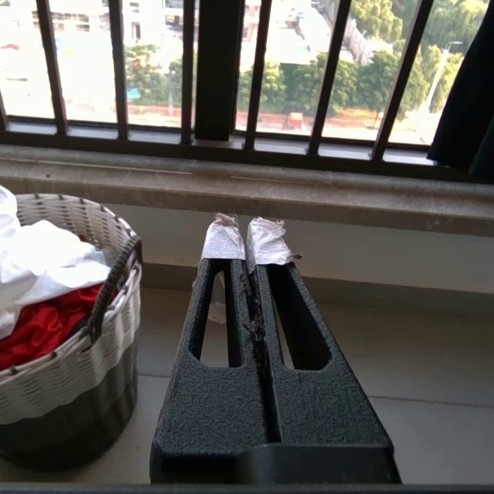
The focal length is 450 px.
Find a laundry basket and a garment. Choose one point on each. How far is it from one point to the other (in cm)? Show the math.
Laundry basket: pixel (40, 412), depth ≈ 55.0 cm
Garment: pixel (53, 318), depth ≈ 52.2 cm
Difference across the image ≈ 12.5 cm
Depth difference = 55.0 − 52.2 = 2.8 cm
Distance = √(difference across the image² + depth difference²) = √(12.5² + 2.8²) = 12.8 cm
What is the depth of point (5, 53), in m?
0.865
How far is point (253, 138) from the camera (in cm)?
87.9
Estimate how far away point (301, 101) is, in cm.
88.6
